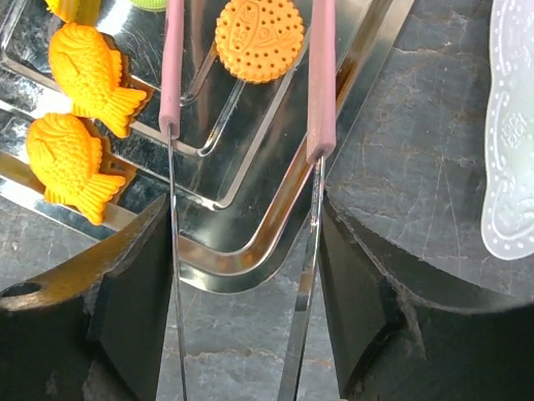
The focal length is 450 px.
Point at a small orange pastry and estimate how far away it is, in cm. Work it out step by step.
Location: (63, 150)
Endpoints: (39, 119), (103, 216)
Apparent size = √((103 − 39)² + (216 − 119)²) = 116 px
Real size ≈ 6.1 cm
Distance = focal length × real size ÷ apparent size = 450 × 6.1 ÷ 116 = 23.7 cm
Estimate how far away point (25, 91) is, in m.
0.246
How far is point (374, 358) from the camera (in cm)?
7.9
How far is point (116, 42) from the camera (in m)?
0.246
